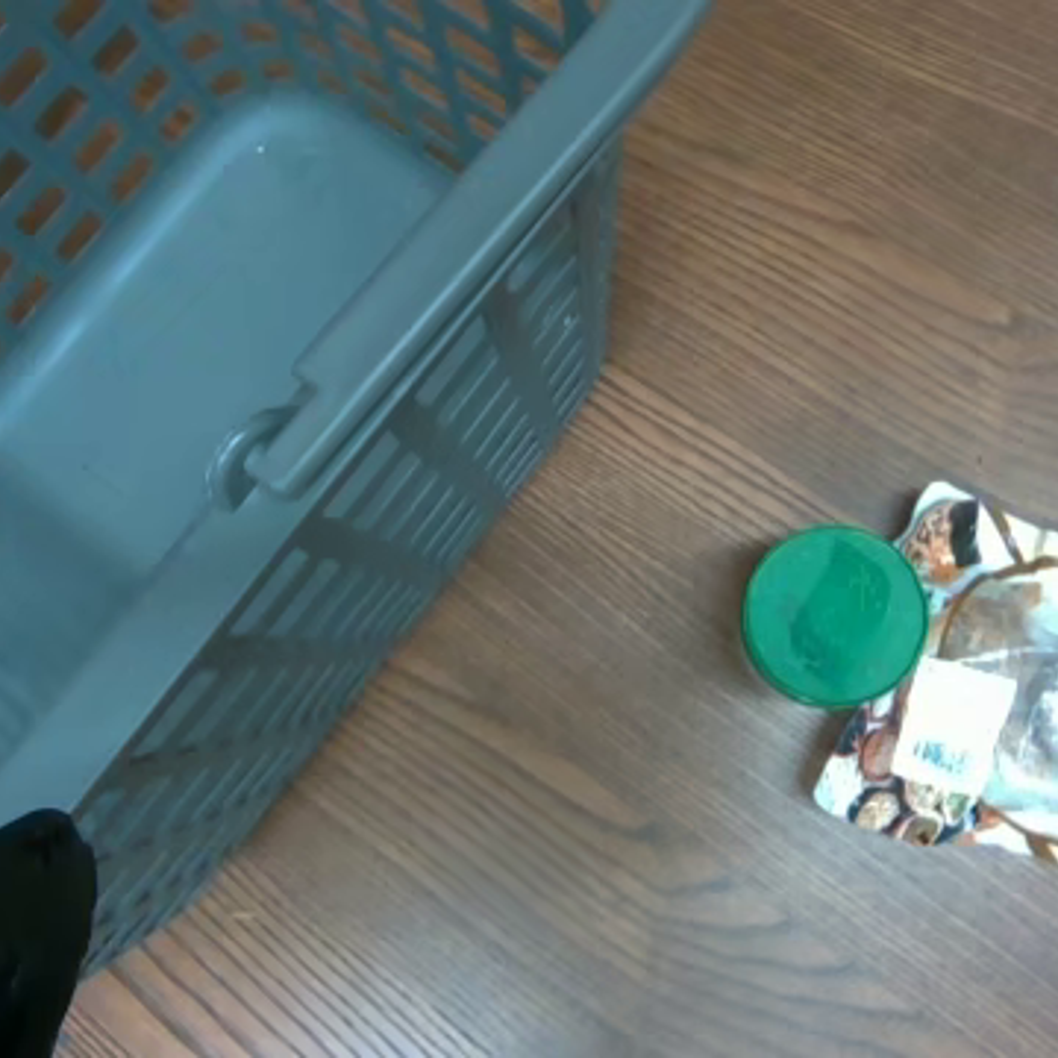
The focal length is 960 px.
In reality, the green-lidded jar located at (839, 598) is 6.6 centimeters wide.
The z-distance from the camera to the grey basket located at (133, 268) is 44.5 centimeters.
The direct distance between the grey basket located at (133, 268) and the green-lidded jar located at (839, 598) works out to 35.4 centimeters.
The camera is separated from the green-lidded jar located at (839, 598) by 34.4 centimeters.
